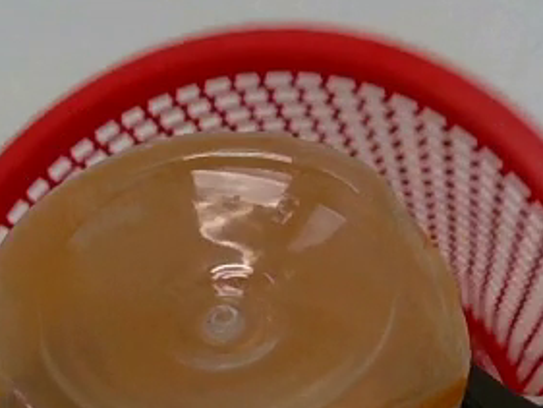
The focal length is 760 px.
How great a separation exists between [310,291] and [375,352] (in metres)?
0.012

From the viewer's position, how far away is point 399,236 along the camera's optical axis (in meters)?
0.103

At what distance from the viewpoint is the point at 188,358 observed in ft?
0.300

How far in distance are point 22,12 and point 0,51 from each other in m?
0.034

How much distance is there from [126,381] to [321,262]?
1.15 inches

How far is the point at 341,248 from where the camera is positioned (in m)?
0.100

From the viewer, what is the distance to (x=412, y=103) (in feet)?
0.771

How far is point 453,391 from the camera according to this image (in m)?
0.096

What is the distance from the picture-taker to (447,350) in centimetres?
9.6

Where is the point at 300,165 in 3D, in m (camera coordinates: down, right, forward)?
(-0.005, 0.004, 0.110)

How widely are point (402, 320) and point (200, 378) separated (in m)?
0.026

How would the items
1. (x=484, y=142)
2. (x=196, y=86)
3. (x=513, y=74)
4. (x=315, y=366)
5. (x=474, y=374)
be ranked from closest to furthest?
(x=315, y=366)
(x=474, y=374)
(x=484, y=142)
(x=196, y=86)
(x=513, y=74)

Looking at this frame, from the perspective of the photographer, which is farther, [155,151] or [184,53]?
[184,53]

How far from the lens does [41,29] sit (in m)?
0.576

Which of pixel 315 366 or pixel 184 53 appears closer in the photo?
pixel 315 366

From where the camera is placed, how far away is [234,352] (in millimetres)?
92

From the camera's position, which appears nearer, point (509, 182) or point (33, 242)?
point (33, 242)

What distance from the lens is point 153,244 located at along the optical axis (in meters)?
0.102

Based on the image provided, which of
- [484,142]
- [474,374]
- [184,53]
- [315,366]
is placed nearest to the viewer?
[315,366]

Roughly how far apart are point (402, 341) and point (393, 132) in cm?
17.5

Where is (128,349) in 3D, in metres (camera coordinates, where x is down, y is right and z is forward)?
(0.018, -0.018, 0.093)

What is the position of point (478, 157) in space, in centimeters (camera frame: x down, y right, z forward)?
(-1.4, 6.2, 22.8)
